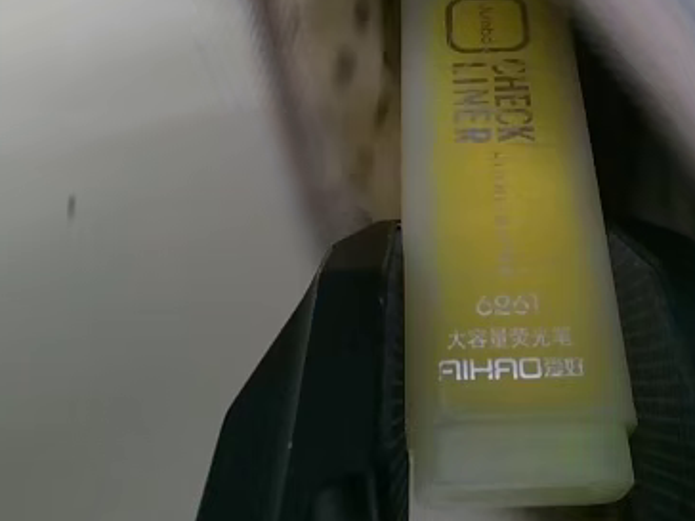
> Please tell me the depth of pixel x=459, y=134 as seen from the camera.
approximately 9.4cm
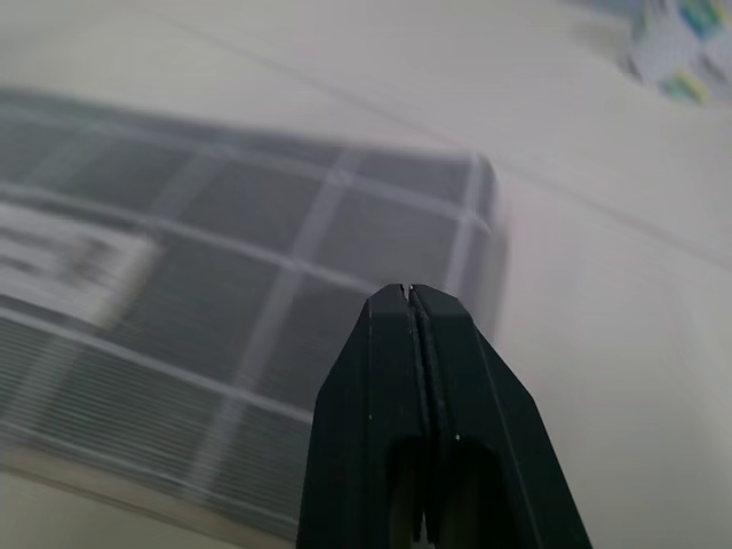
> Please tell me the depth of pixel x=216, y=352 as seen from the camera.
approximately 11.4cm
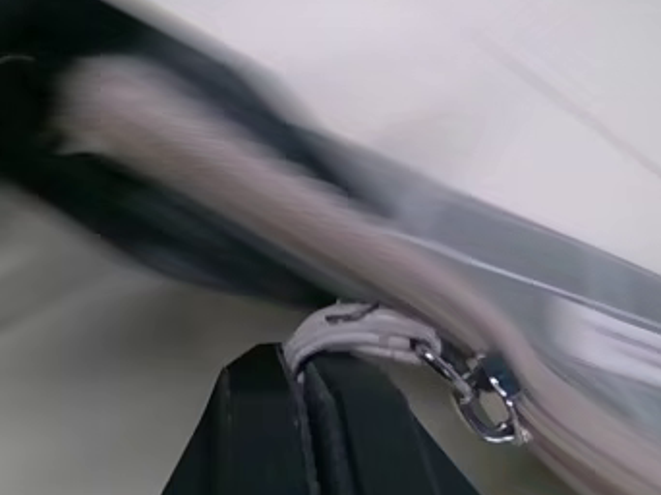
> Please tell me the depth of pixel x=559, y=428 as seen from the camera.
approximately 8.5cm
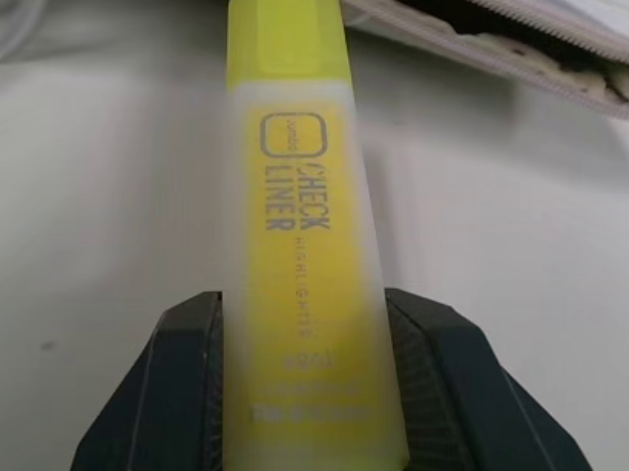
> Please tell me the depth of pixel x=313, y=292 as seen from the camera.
approximately 9.0cm
